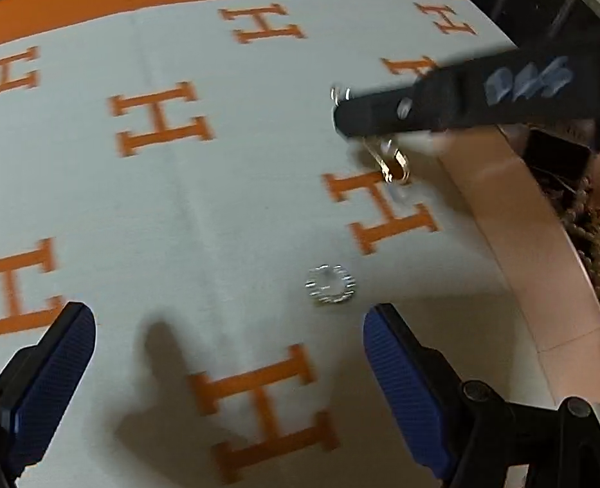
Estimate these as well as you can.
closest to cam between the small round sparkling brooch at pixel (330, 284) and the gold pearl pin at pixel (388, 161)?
The small round sparkling brooch.

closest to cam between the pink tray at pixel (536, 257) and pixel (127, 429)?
Pixel (127, 429).

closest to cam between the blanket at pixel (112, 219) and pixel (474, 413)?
Pixel (474, 413).

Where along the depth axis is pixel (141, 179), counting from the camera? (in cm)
Approx. 16.8cm.

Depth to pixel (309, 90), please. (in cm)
Approx. 21.4cm.

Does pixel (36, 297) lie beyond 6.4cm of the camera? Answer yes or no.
Yes.

